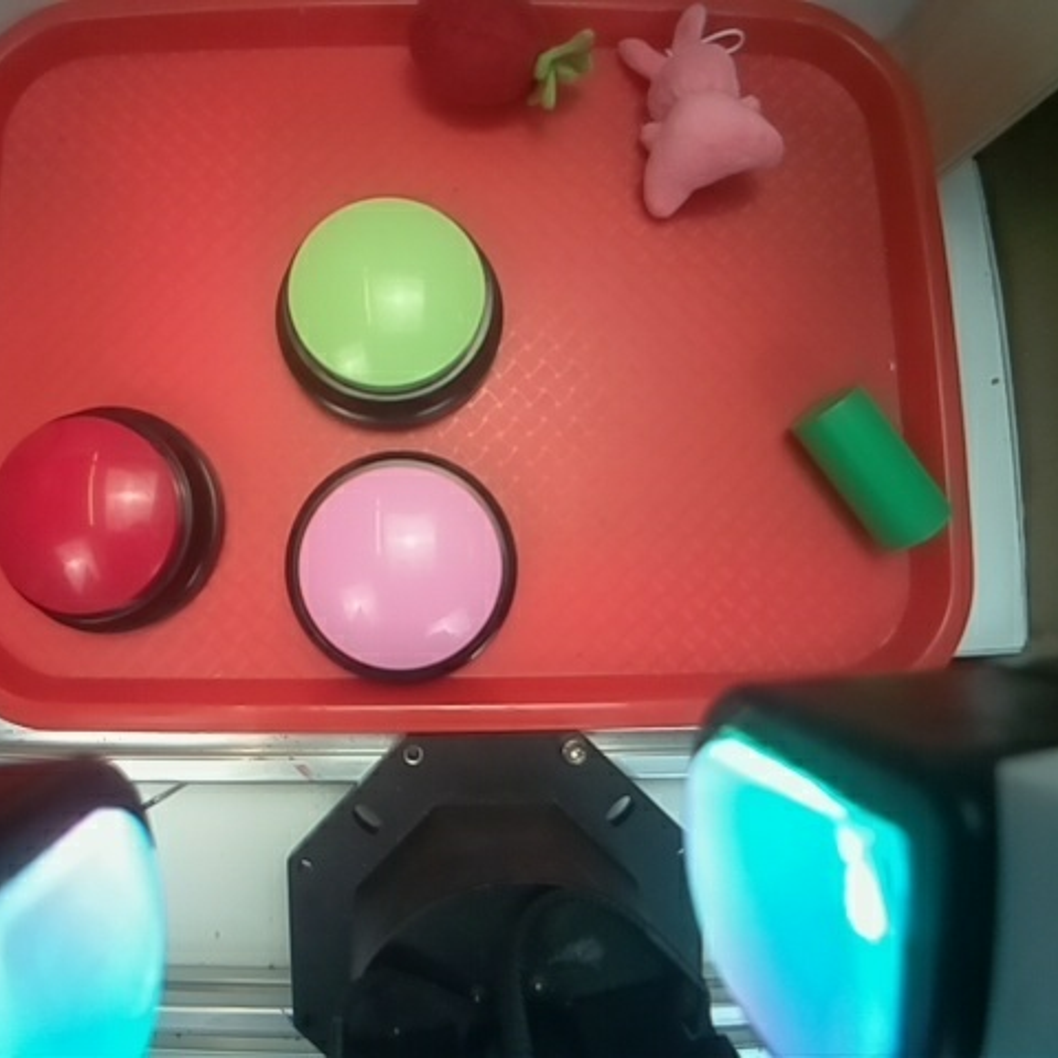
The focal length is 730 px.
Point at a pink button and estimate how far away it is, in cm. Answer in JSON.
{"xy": [404, 565], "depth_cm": 25.0}
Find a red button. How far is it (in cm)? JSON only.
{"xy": [89, 514], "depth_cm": 24.6}
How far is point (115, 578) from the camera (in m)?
0.250
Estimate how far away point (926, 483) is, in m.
0.265
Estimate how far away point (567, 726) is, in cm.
26.5
